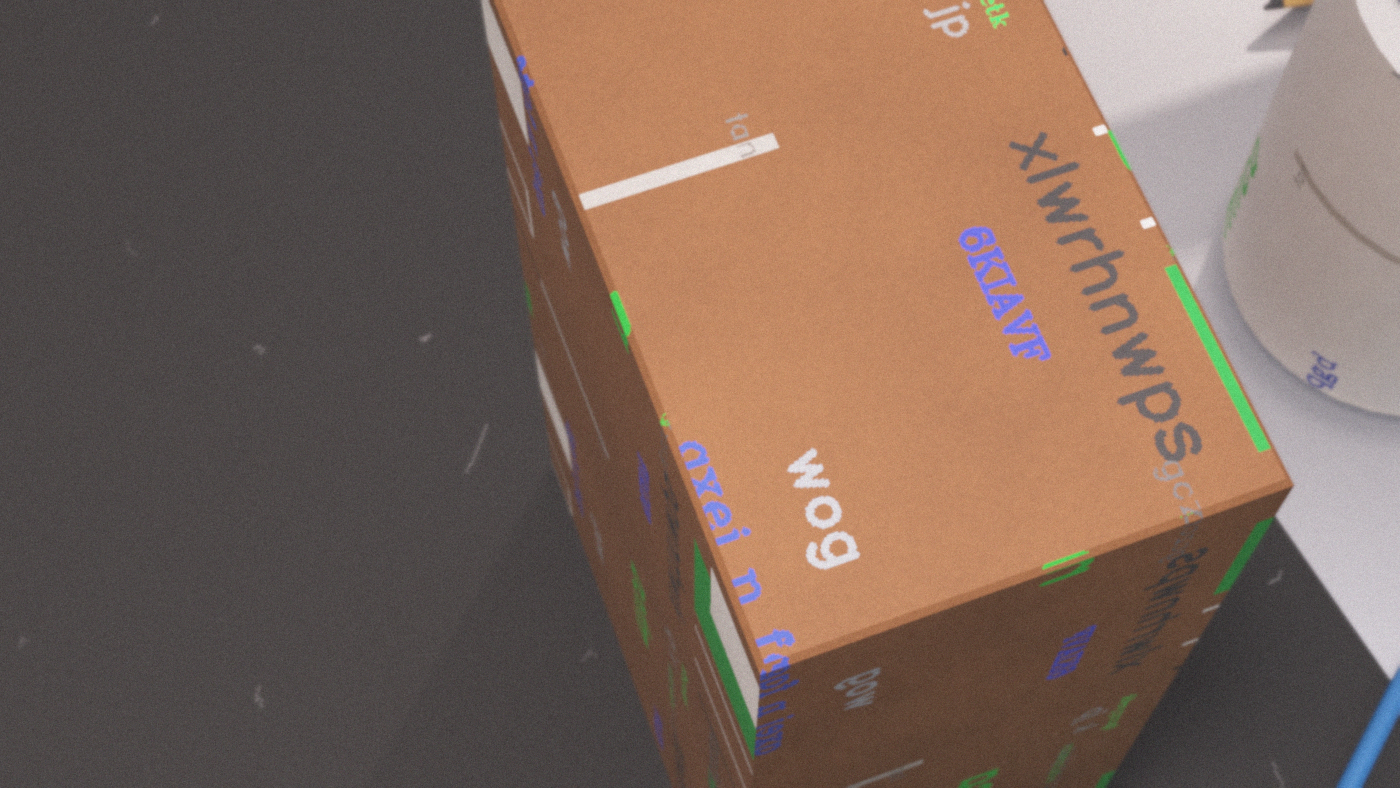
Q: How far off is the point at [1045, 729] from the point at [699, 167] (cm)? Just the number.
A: 9.9
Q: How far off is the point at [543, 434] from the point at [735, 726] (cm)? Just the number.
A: 15.9
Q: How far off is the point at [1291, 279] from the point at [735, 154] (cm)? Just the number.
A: 17.5
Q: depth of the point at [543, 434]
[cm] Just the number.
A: 42.9
